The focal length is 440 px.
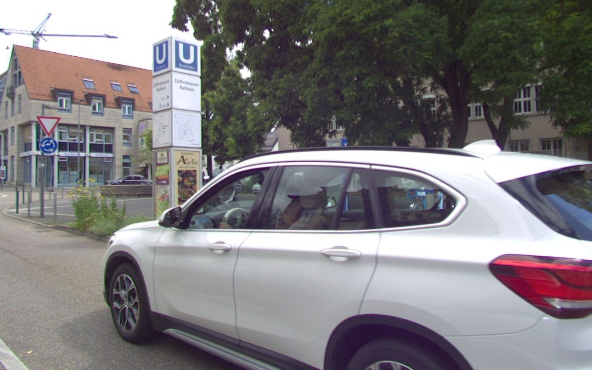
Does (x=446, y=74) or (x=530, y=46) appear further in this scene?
(x=446, y=74)

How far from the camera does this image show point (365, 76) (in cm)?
1206

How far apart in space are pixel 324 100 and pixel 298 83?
1689 millimetres

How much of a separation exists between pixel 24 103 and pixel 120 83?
1302 cm

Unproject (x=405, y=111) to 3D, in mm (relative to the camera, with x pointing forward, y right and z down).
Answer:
(13809, 3401, -2219)

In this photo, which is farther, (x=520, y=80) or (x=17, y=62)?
(x=17, y=62)

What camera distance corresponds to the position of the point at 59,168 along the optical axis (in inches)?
1940

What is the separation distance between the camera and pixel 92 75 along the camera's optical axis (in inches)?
2194

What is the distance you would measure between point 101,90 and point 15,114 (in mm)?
9975

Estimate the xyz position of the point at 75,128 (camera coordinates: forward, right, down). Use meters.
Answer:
(50.41, -25.72, -6.44)

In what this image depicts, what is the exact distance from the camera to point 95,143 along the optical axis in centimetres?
5243

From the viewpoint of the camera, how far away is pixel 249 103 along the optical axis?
1562 cm

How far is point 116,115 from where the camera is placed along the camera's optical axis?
175ft

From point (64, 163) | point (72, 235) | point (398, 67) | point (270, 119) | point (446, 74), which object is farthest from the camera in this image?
point (64, 163)

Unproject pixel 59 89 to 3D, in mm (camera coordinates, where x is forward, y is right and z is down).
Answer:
(50380, -27823, -10858)

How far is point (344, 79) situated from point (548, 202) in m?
9.63

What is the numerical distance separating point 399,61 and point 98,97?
161 ft

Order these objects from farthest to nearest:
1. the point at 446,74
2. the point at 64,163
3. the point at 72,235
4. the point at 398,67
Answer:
the point at 64,163 > the point at 446,74 > the point at 398,67 > the point at 72,235

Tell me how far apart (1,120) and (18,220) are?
49.1 m

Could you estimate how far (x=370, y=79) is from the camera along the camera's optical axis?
11927mm

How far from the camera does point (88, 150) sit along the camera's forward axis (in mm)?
51493

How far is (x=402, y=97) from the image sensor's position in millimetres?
13695

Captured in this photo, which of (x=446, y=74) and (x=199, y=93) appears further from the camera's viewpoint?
(x=446, y=74)
